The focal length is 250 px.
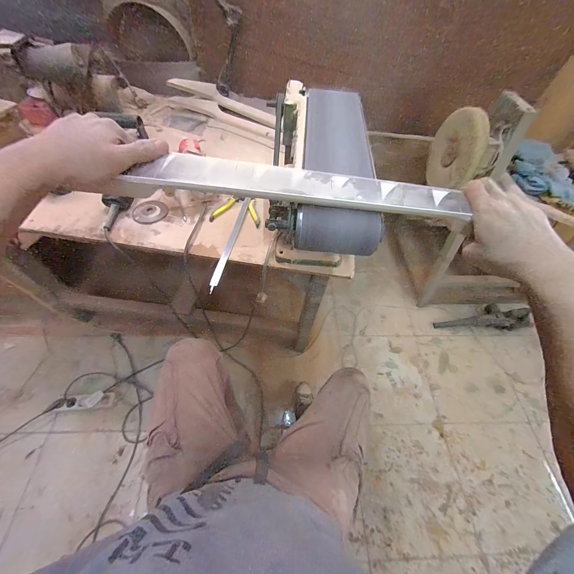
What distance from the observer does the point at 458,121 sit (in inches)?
32.95

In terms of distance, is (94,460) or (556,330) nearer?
(556,330)

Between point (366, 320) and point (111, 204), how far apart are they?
3.782 feet

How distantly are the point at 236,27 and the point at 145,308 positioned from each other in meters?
1.175

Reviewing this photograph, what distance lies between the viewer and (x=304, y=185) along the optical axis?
31.2 cm

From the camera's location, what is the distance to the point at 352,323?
1.300 meters

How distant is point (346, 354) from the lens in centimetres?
123.3

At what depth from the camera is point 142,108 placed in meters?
0.948

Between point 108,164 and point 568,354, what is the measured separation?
512mm

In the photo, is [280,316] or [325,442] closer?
[325,442]

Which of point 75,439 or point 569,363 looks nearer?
point 569,363

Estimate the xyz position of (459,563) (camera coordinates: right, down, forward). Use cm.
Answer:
(57.1, 91.6, 83.2)

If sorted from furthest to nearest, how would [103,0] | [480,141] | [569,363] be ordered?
[103,0], [480,141], [569,363]

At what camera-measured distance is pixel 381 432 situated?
1050 millimetres

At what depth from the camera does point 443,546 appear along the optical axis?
0.858 meters

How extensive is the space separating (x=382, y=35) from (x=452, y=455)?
5.532ft

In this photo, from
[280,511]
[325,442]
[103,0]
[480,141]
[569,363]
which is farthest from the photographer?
[103,0]

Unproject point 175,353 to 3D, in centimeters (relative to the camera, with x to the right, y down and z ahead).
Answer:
(-27.8, 16.7, 62.7)

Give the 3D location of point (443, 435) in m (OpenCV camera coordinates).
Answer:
(0.646, 0.612, 1.038)

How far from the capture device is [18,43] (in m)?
0.532

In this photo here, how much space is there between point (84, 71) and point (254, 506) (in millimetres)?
1009

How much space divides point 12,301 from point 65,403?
1.878ft

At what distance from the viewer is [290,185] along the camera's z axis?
1.021 feet
